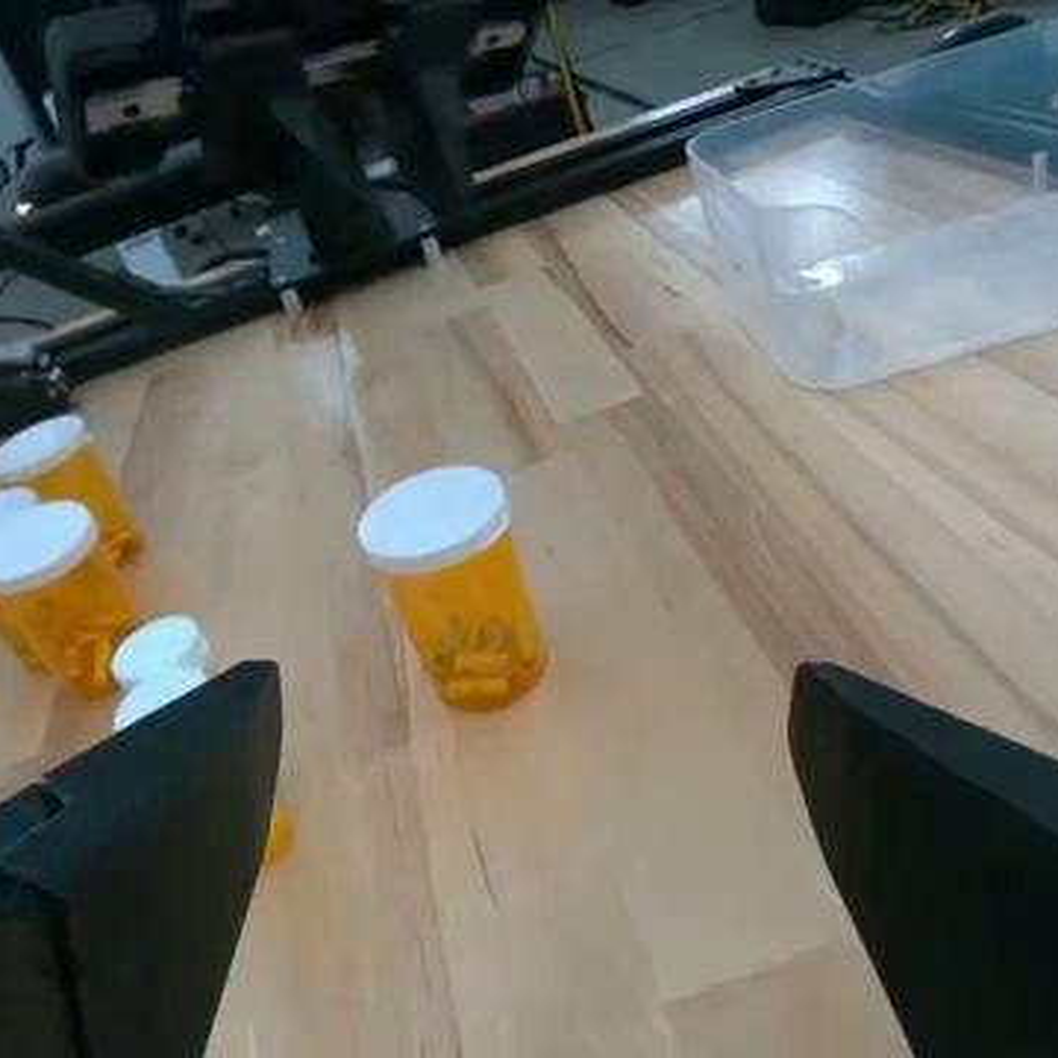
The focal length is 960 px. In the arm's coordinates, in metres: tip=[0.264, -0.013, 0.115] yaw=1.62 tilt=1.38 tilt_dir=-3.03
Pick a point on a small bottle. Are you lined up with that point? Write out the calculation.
Small bottle: pixel (160, 659)
Spot straight below the gripper: below the picture
Offset right in the picture ~ -0.117 m
Offset up in the picture ~ 0.120 m
Picture right, in the arm's axes = (cos(yaw), sin(yaw)) = (cos(1.62), sin(1.62)) = (-0.049, 0.999)
Picture up, in the arm's axes = (-sin(yaw), cos(yaw)) = (-0.999, -0.049)
Move = offset right * picture right + offset up * picture up = -0.117 * (-0.049, 0.999) + 0.120 * (-0.999, -0.049) = (-0.114, -0.123) m
Target = tip + move = (0.264, -0.013) + (-0.114, -0.123) = (0.150, -0.136) m
Distance to move = sqrt((-0.114)**2 + (-0.123)**2) = 0.168 m
Lined up (within 0.02 m)? 0.168 >= 0.02, so no
